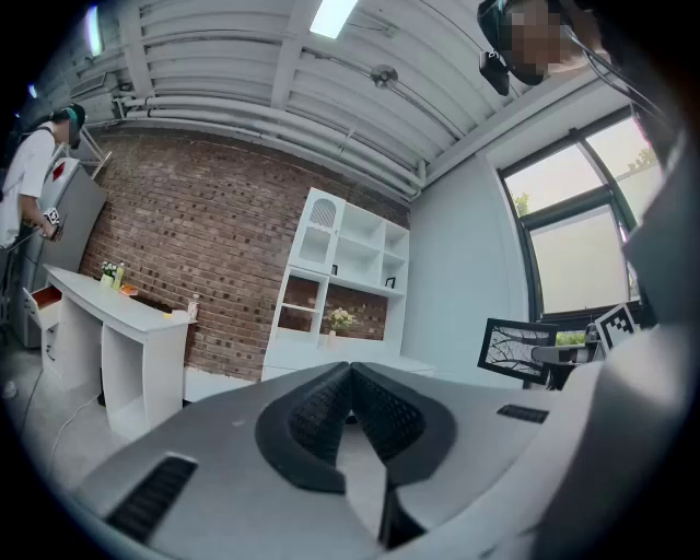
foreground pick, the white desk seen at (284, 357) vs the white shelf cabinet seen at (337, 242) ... white desk
